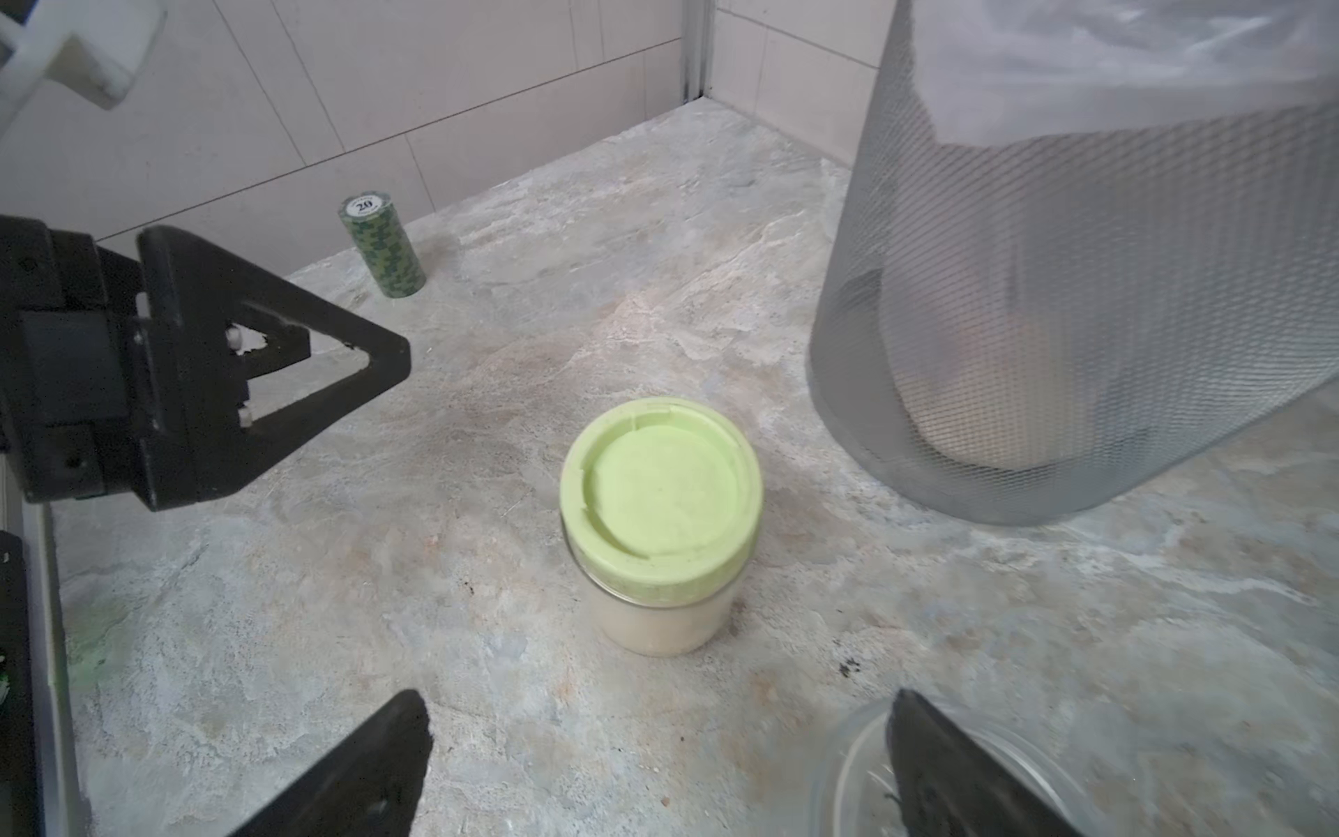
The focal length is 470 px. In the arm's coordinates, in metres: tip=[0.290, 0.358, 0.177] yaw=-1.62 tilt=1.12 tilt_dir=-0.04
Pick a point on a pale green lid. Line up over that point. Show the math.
Pale green lid: pixel (662, 478)
Where the gripper would land: (656, 781)
Error right in the picture ≈ 0.004 m
Error up in the picture ≈ 0.088 m
Picture right, in the arm's axes = (cos(yaw), sin(yaw)) = (cos(-1.62), sin(-1.62)) = (-0.049, -0.999)
Picture up, in the arm's axes = (-sin(yaw), cos(yaw)) = (0.999, -0.049)
Move = error right · picture right + error up · picture up = 0.004 · (-0.049, -0.999) + 0.088 · (0.999, -0.049) = (0.088, -0.008) m
New position = tip + move = (0.290, 0.358) + (0.088, -0.008) = (0.378, 0.350) m
Distance to move = √(0.088² + (-0.008)²) = 0.088 m
Lined up before moving (within 0.02 m)? 0.088 ≥ 0.02, so no
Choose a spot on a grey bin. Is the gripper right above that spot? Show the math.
Grey bin: pixel (1081, 300)
Where the gripper would land: (656, 781)
Error right in the picture ≈ 0.167 m
Error up in the picture ≈ 0.136 m
Picture right, in the arm's axes = (cos(yaw), sin(yaw)) = (cos(-1.62), sin(-1.62)) = (-0.049, -0.999)
Picture up, in the arm's axes = (-sin(yaw), cos(yaw)) = (0.999, -0.049)
Move = error right · picture right + error up · picture up = 0.167 · (-0.049, -0.999) + 0.136 · (0.999, -0.049) = (0.128, -0.173) m
New position = tip + move = (0.290, 0.358) + (0.128, -0.173) = (0.418, 0.185) m
Distance to move = √(0.128² + (-0.173)²) = 0.215 m
Lined up (within 0.02 m)? 0.215 ≥ 0.02, so no
